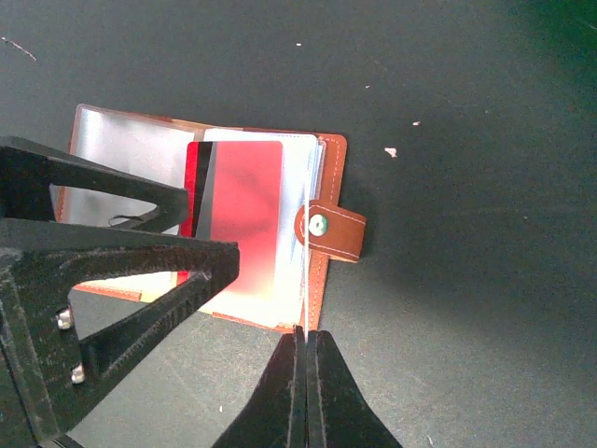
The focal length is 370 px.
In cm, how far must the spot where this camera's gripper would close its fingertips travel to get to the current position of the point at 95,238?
6.6

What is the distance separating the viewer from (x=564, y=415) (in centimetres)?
15.1

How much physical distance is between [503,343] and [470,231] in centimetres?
5.1

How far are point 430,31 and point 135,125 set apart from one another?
0.170 m

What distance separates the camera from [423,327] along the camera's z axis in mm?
170

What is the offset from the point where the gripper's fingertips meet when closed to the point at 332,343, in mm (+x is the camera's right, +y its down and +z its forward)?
(6, -6, -12)

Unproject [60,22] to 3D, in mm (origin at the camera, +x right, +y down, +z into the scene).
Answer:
(-164, -142, 253)

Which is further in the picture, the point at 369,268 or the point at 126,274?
the point at 369,268

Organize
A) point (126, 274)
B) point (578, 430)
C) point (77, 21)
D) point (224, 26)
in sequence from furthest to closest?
point (77, 21) > point (224, 26) > point (578, 430) > point (126, 274)

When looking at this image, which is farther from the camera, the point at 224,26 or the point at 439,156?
the point at 224,26

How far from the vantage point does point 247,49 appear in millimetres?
209

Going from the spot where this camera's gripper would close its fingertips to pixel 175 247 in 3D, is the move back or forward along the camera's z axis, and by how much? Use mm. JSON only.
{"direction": "forward", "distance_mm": 25}

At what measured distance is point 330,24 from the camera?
19.5 cm

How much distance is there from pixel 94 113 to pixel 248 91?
0.329 ft

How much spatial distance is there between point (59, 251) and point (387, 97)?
158mm

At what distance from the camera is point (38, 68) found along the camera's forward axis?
255 mm

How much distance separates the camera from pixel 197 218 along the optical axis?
19.2 centimetres

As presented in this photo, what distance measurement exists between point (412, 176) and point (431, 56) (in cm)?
6.1

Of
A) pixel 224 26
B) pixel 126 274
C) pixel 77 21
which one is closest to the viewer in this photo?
pixel 126 274

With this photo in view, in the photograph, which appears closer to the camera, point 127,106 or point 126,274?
point 126,274

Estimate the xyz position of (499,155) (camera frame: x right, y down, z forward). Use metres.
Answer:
(0.094, -0.032, 0.167)

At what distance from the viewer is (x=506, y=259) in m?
0.162

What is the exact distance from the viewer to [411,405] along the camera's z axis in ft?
0.552

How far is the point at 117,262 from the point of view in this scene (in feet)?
0.344

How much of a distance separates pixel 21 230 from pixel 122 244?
2.5 cm

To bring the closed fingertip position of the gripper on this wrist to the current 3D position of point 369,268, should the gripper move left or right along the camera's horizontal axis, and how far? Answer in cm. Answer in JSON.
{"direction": "right", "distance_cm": 3.4}

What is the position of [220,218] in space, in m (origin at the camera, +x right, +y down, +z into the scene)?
(-0.038, -0.003, 0.189)
